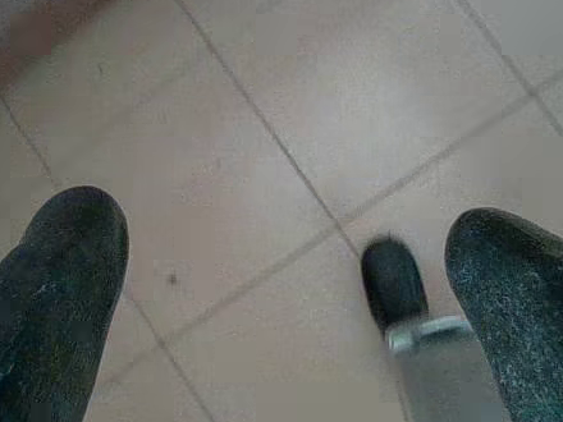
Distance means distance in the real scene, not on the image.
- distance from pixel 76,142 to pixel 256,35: 29.7 centimeters
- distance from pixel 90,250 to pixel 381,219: 60.6 centimeters
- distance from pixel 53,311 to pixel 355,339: 64.1 centimeters
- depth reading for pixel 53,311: 6.7 centimeters
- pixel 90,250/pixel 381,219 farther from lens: Pixel 381,219
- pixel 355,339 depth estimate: 67.7 centimeters
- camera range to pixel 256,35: 67.6 centimeters
